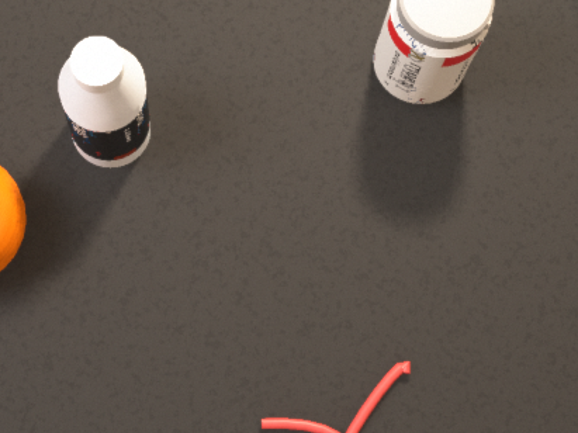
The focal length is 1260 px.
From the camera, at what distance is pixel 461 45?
2.453ft

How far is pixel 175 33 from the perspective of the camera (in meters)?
0.838

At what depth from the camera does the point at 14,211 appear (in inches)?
29.18

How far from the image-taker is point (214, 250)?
80.1cm

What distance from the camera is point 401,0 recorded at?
2.433ft

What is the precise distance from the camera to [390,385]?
2.563 ft

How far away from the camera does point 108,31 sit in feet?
2.741

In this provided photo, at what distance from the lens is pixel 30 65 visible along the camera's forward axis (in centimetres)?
82.6

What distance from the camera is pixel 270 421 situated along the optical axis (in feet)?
2.522
